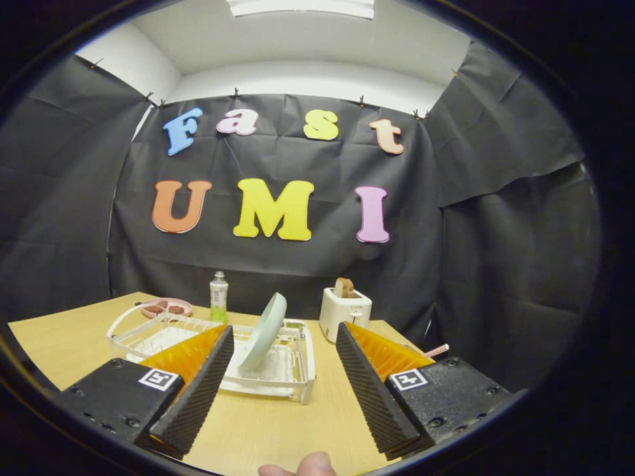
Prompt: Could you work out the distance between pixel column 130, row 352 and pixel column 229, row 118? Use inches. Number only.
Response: 47.4

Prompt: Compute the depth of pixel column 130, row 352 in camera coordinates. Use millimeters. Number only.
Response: 221

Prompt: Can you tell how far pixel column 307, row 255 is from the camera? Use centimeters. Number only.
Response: 90.1

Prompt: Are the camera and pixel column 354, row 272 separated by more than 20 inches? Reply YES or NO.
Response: YES

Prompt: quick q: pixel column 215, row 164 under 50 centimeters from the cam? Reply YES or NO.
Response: NO

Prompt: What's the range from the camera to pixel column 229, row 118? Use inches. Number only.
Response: 35.1

